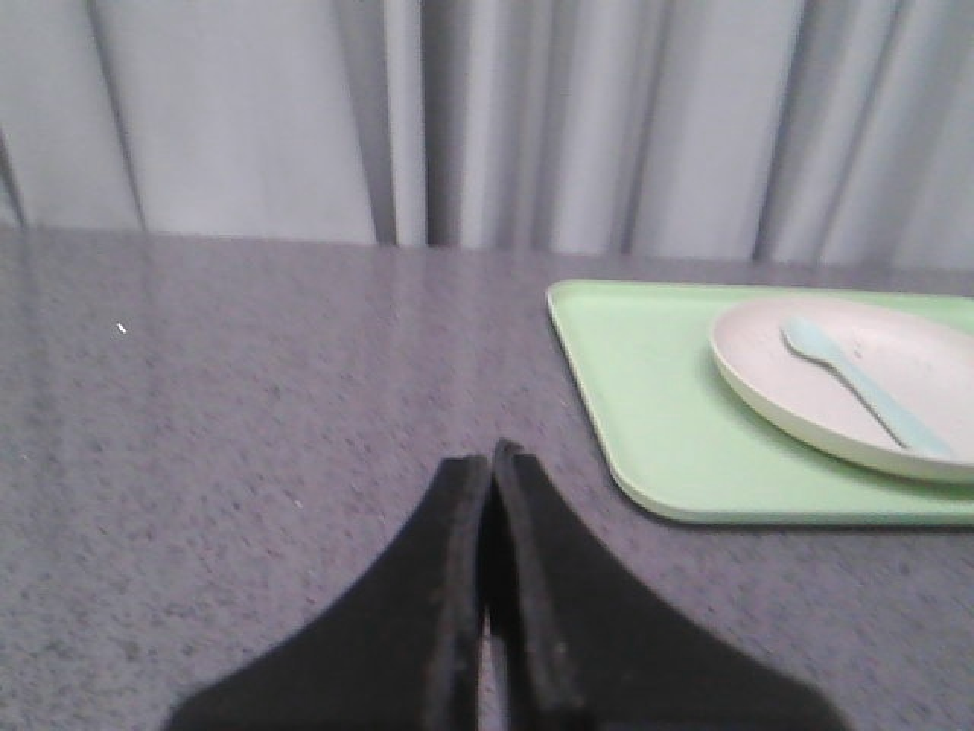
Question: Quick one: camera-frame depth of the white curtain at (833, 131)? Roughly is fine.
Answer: Approximately 660 millimetres.

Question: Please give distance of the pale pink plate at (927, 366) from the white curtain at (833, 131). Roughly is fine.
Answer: Around 249 millimetres, point to point.

